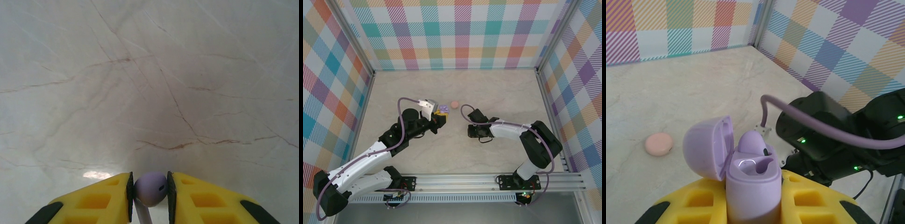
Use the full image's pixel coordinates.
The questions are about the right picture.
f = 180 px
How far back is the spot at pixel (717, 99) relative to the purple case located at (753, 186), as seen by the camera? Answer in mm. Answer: 462 mm farther.
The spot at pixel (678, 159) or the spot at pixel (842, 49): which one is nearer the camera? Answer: The spot at pixel (678, 159) is closer to the camera.
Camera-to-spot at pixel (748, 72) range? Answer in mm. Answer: Its depth is about 666 mm.
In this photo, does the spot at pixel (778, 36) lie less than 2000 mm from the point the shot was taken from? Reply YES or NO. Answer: YES.
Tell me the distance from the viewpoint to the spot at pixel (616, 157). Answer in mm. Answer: The camera is 330 mm from the spot at pixel (616, 157).
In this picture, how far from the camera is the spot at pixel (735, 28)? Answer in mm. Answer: 757 mm.
